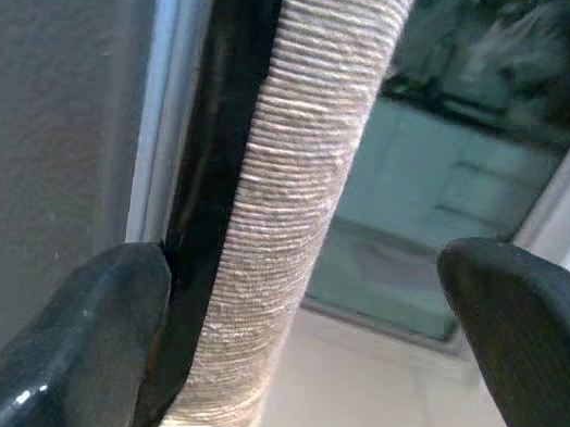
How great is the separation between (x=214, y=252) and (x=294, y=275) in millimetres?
23

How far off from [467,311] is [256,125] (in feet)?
0.177

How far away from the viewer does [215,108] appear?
0.077m

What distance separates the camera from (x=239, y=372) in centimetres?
10.5

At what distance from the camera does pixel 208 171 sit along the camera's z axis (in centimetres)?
8.1

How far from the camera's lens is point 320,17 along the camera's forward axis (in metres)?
0.071

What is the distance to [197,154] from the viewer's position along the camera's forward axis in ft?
0.267

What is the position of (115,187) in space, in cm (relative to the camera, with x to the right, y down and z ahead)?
(-3.9, -0.6, 10.1)

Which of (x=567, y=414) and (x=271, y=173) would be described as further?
(x=271, y=173)

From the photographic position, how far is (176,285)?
3.57 inches

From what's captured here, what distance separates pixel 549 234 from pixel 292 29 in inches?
46.36

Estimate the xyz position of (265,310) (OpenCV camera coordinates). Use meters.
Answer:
(-0.004, 0.022, 0.098)

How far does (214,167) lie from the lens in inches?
3.19

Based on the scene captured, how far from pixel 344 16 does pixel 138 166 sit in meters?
0.055

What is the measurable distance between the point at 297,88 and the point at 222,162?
0.73 inches

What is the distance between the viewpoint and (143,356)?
0.078 meters

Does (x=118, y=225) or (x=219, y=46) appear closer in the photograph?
(x=219, y=46)

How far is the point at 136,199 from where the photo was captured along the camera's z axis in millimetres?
103

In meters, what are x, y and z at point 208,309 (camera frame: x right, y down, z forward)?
(-0.016, 0.020, 0.094)

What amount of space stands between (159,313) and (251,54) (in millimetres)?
48
